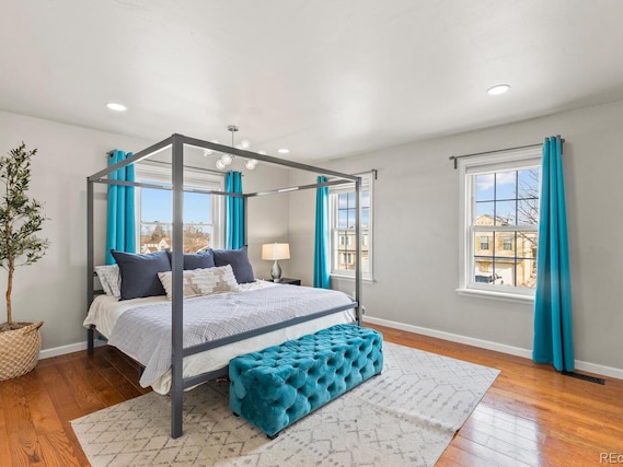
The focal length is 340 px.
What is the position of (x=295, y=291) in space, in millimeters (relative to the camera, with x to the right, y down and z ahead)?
(-165, 599, 3480)

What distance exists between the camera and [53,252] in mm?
3435

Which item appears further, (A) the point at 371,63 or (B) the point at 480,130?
(B) the point at 480,130

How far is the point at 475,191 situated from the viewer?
149 inches

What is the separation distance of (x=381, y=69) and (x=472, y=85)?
789 millimetres

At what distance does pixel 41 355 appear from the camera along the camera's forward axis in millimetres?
3372

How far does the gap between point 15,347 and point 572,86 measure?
500 cm

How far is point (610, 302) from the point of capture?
2858mm

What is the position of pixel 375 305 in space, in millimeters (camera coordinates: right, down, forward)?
(879, 993, 4604)

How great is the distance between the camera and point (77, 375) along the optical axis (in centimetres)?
299

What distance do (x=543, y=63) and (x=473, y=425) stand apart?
2.45 meters

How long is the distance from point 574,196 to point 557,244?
18.6 inches

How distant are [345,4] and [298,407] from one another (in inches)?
91.3

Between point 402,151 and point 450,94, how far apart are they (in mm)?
1565

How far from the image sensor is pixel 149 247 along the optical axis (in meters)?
4.13

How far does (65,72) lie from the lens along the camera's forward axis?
2395 millimetres

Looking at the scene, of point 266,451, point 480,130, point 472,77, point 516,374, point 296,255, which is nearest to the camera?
point 266,451

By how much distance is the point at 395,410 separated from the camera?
234cm

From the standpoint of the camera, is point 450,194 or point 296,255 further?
point 296,255

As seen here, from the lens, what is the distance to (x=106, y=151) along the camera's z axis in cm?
374

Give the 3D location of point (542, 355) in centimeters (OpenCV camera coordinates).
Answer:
(218, 116, 312)

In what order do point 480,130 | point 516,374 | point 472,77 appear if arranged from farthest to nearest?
point 480,130 → point 516,374 → point 472,77
